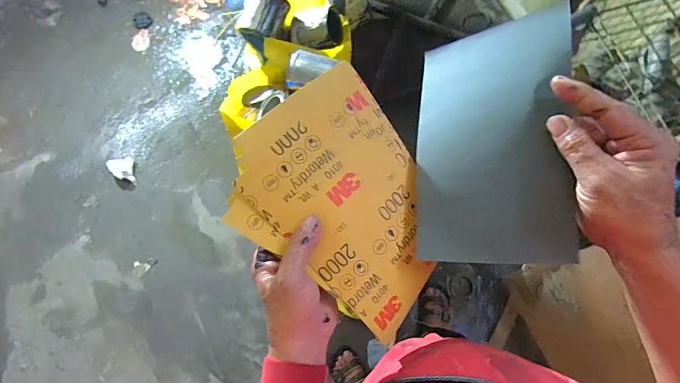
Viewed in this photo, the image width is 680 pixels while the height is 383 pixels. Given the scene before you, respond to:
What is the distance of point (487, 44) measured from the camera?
378 mm

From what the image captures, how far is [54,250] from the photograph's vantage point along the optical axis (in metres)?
1.347

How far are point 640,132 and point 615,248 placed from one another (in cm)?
9.2

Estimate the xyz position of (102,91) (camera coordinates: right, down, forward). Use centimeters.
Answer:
(-99.3, -41.9, 157.9)

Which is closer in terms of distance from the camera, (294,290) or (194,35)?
(294,290)

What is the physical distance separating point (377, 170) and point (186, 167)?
125.2 cm

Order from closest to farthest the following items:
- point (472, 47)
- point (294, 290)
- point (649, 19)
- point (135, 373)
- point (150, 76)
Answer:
point (294, 290) → point (472, 47) → point (649, 19) → point (135, 373) → point (150, 76)

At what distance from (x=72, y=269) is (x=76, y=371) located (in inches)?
13.67

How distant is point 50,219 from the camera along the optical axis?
54.36 inches

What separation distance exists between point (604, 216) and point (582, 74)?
1043mm

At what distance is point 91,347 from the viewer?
1.260m

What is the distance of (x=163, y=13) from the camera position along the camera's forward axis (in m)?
1.717

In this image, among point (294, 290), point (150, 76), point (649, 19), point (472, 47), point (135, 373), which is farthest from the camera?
point (150, 76)

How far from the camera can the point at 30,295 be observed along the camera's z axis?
4.257 feet

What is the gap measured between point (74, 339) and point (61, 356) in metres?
0.061

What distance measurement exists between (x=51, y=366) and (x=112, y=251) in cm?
41.0

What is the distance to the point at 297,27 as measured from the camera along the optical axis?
96.7 cm

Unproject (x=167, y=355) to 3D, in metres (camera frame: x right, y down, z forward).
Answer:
(-0.587, 0.557, 1.258)

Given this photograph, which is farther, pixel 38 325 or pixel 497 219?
pixel 38 325

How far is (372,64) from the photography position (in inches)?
58.63

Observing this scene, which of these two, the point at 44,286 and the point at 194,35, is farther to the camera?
the point at 194,35

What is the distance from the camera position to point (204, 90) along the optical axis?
162.7 cm

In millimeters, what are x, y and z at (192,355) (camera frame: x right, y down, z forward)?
(-506, 559, 1269)
